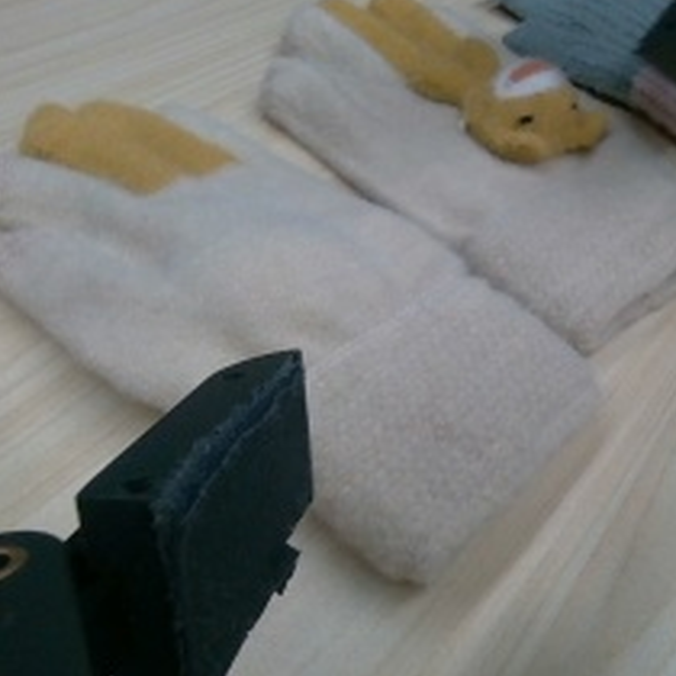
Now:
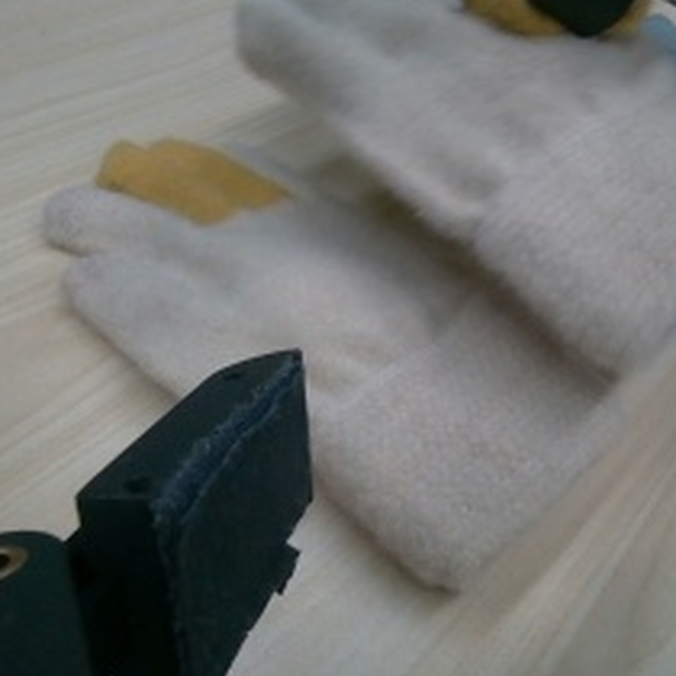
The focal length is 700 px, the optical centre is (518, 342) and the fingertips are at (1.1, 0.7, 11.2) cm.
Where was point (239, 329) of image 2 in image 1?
[179, 309]
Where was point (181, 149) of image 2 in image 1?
[115, 111]
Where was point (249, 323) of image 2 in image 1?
[189, 301]
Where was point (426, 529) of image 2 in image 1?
[388, 520]
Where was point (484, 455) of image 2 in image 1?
[449, 438]
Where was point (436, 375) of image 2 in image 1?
[396, 352]
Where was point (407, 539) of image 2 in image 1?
[367, 531]
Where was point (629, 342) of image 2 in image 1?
[583, 322]
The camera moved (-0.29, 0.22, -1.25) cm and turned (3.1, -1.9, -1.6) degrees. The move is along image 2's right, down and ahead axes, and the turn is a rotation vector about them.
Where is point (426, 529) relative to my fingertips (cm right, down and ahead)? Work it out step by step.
Match in image 1: (388, 520)
Lens distortion: small
Without the rotation = (388, 520) rotated by (-3.1, 1.9, 1.6) degrees = (405, 556)
Parallax in y = 556 - 529 = 27 px
Pixels from centre = 556 - 342 = 214 px
Depth = (focal length * move down - pixels from centre * move ahead) / parallax = (700 * 0.22 - 214 * (-1.25)) / 27 = (154 - (-267.5)) / 27 = 421.5 / 27 = 15.6 cm
Right of the camera = (x - centre x) * depth / focal length = (426 - 518) * 15.6 / 700 = -2.1 cm
Down from the camera = (y - centre y) * depth / focal length = (529 - 342) * 15.6 / 700 = 4.2 cm
Offset = (right, down, depth) - fingertips = (-2.1, 4.2, 15.6) - (1.1, 0.7, 11.2) = (-3.2, 3.5, 4.4) cm
Between the fingers? no
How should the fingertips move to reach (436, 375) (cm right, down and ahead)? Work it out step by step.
Match in image 1: (396, 352)
Lens distortion: small
Without the rotation = (396, 352) rotated by (-3.1, 1.9, 1.6) degrees = (419, 387)
Parallax in x = 419 - 436 = -17 px
Pixels from centre = 419 - 518 = -99 px
Depth = (focal length * move right - pixels from centre * move ahead) / parallax = (700 * (-0.29) - (-99) * (-1.25)) / (-17) = (-203 - 123.75) / (-17) = -326.75 / (-17) = 19.2 cm
Right of the camera = (x - centre x) * depth / focal length = (436 - 518) * 19.2 / 700 = -2.2 cm
Down from the camera = (y - centre y) * depth / focal length = (375 - 342) * 19.2 / 700 = 0.9 cm
Offset = (right, down, depth) - fingertips = (-2.2, 0.9, 19.2) - (1.1, 0.7, 11.2) = (-3.3, 0.2, 8.0) cm
Between the fingers? no
